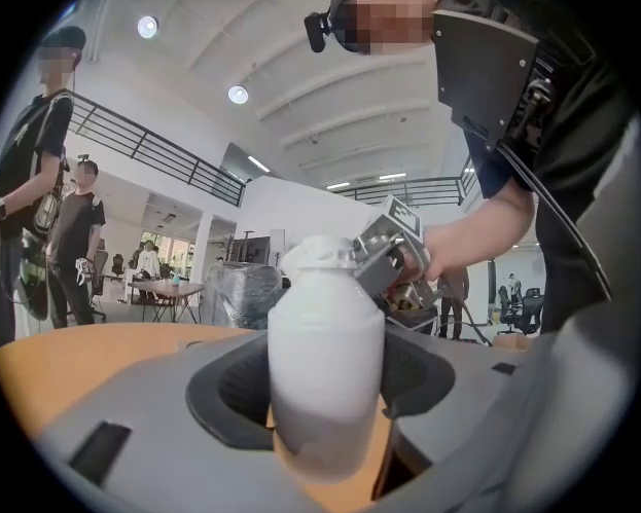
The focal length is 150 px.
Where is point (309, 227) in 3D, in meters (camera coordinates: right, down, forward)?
(-0.275, -0.700, 3.695)

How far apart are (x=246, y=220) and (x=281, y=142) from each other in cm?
458.7

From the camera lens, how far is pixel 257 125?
5.267 m

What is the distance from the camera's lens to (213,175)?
4.292 meters

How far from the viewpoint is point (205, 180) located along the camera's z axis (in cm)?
419.0

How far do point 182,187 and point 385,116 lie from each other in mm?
7551

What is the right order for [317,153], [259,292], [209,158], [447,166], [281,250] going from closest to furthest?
[259,292] < [281,250] < [209,158] < [447,166] < [317,153]

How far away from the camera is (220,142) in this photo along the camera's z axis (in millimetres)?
4328

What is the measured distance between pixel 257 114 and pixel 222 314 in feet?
24.674

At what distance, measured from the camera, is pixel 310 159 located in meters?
7.420

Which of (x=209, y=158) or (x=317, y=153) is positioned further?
(x=317, y=153)

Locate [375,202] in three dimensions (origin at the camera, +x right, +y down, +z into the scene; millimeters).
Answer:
(2033, -2027, 5384)

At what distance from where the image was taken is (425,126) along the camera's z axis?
4.331 meters

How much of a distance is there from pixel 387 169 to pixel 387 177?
0.453 metres

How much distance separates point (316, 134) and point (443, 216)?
6096mm

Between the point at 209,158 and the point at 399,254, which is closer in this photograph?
the point at 399,254

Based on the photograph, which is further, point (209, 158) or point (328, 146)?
point (328, 146)

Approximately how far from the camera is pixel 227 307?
4.620 feet

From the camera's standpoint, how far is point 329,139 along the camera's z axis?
6.003 metres

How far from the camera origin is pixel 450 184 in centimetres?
412.0

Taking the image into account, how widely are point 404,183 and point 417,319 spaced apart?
4.855 meters

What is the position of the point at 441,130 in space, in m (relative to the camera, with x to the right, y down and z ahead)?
(4.542, -4.680, 3.823)

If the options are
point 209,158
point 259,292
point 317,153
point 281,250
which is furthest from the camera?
point 317,153
